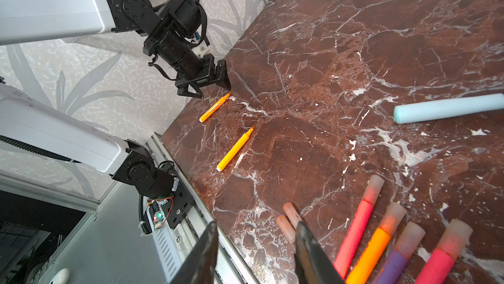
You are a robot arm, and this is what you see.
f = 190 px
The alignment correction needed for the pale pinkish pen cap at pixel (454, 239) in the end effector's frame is 8.0 inches to the right and 3.8 inches down.
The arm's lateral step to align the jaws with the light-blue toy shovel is 9.7 inches to the right.
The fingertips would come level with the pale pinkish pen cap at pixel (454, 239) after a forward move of 2.2 inches.
